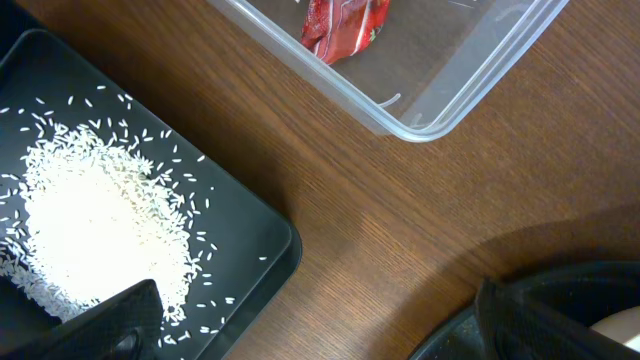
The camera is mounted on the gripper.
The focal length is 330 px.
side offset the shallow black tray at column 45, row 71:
20.1 centimeters left
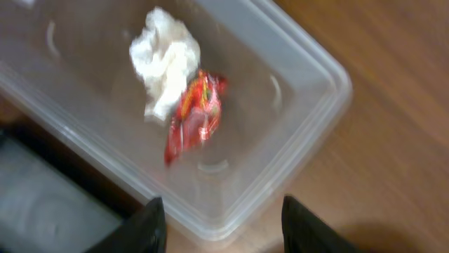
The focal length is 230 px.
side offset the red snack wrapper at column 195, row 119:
3.1 centimeters left
